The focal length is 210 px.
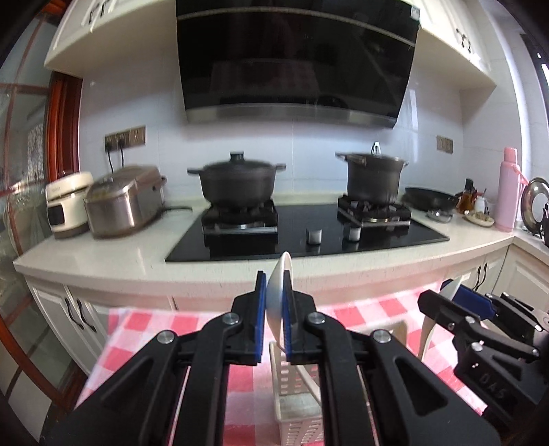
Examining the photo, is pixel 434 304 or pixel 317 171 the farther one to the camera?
pixel 317 171

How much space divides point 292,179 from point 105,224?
77.0cm

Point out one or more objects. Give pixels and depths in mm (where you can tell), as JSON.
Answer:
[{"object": "white ceramic spoon", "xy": [277, 305]}, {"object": "pink flask", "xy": [510, 189]}, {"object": "black hob", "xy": [302, 240], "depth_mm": 528}, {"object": "white perforated basket", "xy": [295, 425]}, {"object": "white kitchen counter", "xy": [120, 254], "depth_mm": 454}]

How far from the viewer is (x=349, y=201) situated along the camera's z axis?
0.696 m

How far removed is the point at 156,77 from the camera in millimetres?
693

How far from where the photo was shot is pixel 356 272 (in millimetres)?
389

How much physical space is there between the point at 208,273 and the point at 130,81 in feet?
3.362

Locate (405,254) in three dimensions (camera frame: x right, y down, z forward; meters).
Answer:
(0.319, 0.068, 0.439)

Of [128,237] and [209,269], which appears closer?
[209,269]

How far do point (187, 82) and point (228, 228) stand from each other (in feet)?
1.835

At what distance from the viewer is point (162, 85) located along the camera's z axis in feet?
2.346

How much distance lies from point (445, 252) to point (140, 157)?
1216 mm

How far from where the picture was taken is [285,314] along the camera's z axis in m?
0.085

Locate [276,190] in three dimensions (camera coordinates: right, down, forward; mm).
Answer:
(10, -156, 936)

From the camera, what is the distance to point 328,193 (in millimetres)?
946

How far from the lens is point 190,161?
85.5 centimetres

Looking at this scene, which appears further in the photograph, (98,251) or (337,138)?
(337,138)

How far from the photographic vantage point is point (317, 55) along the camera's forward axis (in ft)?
1.838
